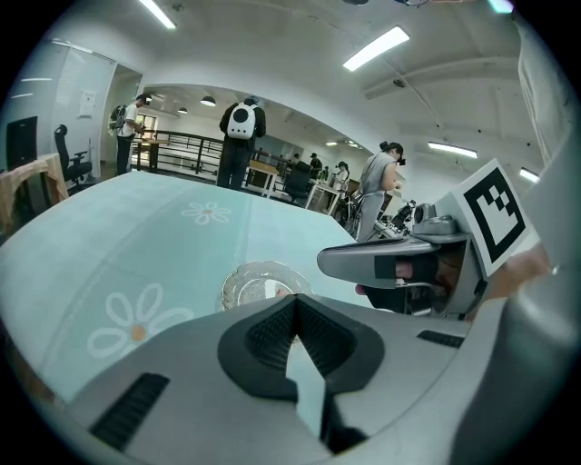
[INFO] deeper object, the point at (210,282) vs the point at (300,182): The point at (300,182).
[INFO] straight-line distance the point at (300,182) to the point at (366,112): 8 feet.
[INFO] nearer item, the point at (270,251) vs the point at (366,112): The point at (270,251).
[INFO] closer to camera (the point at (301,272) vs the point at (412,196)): The point at (301,272).
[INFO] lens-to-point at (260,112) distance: 4 feet.
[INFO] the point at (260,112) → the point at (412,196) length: 16 feet.
